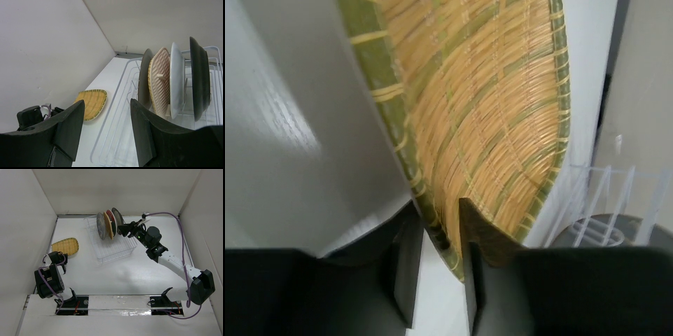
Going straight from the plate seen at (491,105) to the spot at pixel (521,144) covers 5.8 cm.
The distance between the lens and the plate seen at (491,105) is 18.1 cm.
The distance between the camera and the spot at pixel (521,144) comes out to 22.5 cm.
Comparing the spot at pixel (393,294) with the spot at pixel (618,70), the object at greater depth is the spot at pixel (618,70).
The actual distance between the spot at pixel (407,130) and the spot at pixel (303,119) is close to 4.0 cm.
